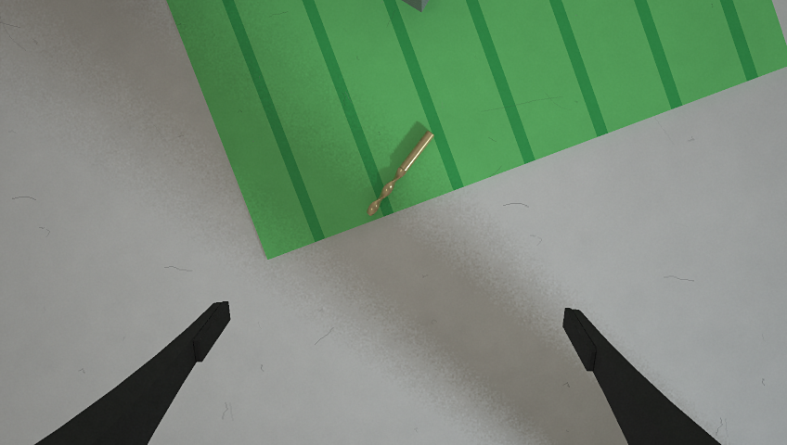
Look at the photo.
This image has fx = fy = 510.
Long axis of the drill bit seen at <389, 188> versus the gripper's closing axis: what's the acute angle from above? ~53°
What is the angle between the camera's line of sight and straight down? ~5°
